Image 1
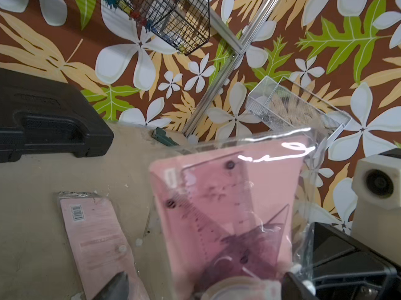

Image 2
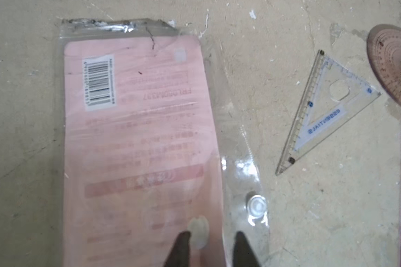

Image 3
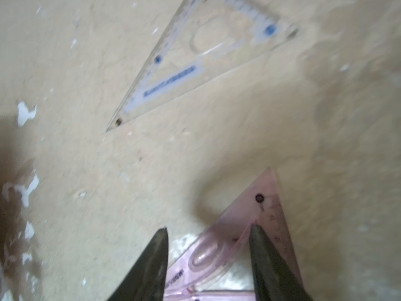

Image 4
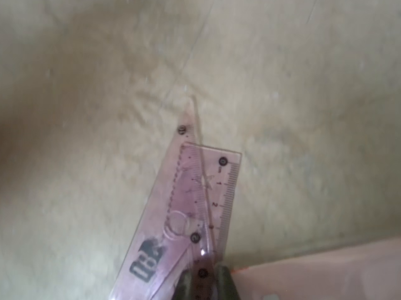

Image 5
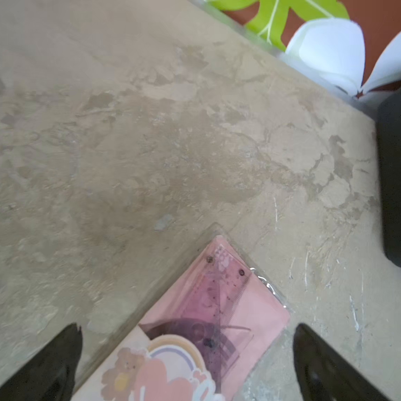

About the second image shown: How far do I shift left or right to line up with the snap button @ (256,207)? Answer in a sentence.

The lateral move that lines the hand up with the snap button @ (256,207) is 27 mm right.

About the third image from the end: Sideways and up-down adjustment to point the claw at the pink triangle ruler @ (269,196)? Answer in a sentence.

The planar move that aligns the end effector with the pink triangle ruler @ (269,196) is 30 mm right and 17 mm up.

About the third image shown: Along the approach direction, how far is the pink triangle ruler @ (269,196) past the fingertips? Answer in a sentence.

Along where the gripper points, the separation between its tips and the pink triangle ruler @ (269,196) is 10 mm.

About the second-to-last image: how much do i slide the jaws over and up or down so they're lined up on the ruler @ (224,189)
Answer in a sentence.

The alignment correction needed for the ruler @ (224,189) in the gripper frame is 9 mm right and 33 mm up.

